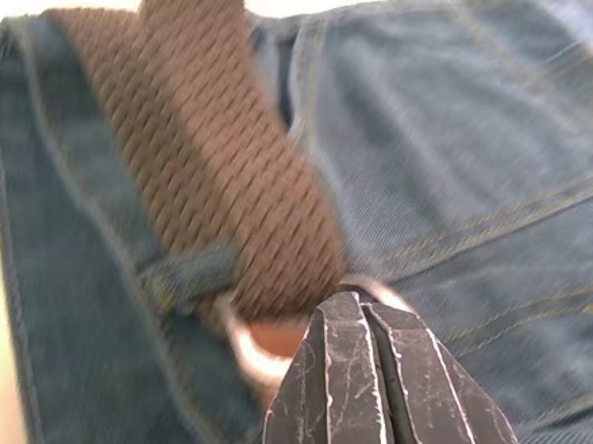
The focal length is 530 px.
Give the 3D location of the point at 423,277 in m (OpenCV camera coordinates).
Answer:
(0.046, 0.020, 0.188)

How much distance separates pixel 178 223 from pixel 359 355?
72 mm

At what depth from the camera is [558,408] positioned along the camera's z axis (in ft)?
0.512

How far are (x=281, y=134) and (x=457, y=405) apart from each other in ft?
0.281

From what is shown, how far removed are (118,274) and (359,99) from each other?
14.0cm

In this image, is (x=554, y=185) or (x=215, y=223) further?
(x=554, y=185)

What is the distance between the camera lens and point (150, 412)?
0.437 ft

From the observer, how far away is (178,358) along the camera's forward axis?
0.136 metres

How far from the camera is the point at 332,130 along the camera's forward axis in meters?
0.227

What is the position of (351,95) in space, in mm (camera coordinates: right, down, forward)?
(25, -57, 243)

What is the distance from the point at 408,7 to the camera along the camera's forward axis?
308 millimetres

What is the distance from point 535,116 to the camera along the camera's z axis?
0.272 metres

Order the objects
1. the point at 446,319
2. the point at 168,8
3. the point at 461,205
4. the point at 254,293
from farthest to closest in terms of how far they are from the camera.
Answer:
1. the point at 461,205
2. the point at 446,319
3. the point at 168,8
4. the point at 254,293

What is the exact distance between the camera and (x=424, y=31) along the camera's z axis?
0.964ft

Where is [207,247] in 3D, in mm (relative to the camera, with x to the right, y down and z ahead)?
(-20, 6, 124)

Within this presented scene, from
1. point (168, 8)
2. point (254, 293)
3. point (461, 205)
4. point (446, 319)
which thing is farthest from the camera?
point (461, 205)

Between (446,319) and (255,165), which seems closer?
(255,165)

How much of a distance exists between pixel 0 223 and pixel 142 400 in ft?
0.230

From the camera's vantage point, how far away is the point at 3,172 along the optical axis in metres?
0.168

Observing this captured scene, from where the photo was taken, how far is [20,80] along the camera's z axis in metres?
0.171

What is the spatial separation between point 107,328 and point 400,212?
0.115 m

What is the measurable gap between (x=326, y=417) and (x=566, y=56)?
32.3 centimetres

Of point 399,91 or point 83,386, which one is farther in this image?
point 399,91
